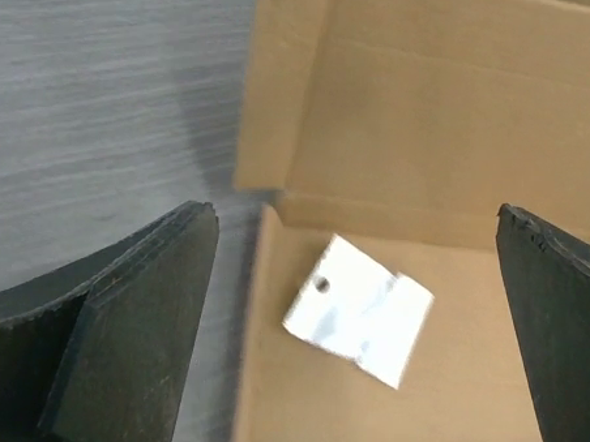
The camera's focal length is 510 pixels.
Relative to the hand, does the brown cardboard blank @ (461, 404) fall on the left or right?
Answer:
right
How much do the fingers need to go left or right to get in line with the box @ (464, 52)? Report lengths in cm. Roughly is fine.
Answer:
right: 4 cm
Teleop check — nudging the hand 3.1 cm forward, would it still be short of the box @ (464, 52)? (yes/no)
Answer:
yes
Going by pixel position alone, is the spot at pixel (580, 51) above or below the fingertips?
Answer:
above
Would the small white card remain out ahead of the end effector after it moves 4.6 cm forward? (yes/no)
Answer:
no
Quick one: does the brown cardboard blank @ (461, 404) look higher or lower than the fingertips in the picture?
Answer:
lower
